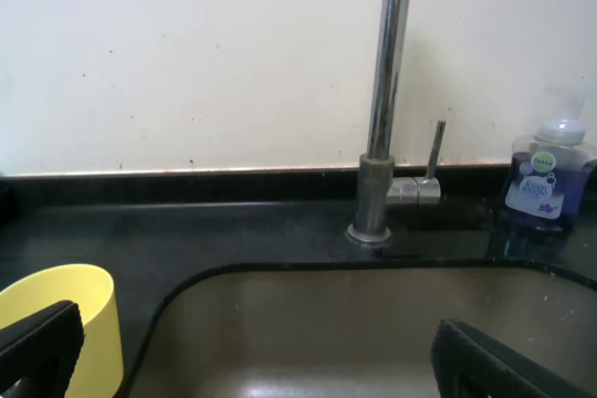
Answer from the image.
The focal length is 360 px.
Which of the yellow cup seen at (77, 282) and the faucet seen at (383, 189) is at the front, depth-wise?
Pretty sure it's the yellow cup.
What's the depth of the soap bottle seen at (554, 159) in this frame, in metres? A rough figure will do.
Estimated at 0.41 m.
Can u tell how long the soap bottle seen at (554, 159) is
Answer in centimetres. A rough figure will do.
13 cm, roughly.
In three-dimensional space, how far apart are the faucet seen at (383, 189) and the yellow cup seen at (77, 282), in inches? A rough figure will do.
About 12 in apart.
